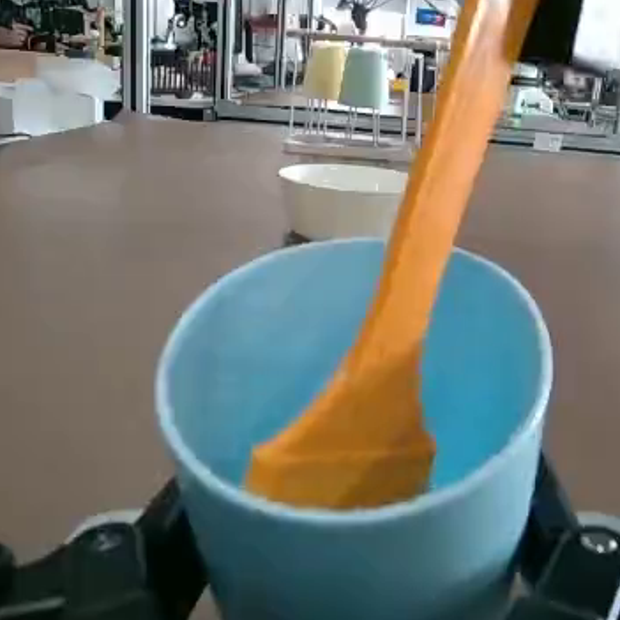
How much does the wrist need to advance for the fingertips to be even with the small white bowl located at column 334, row 202? I need it in cm. about 34.7 centimeters
Up or down in the image to point at the small white bowl located at column 334, row 202? up
How far to the left or right of where the gripper is pointing is the blue cup located at column 410, row 578? I need it in cm. right by 0.9 centimeters
how far sideways is the small white bowl located at column 334, row 202 from the tool tip
I need it in cm. left by 5.3 centimeters
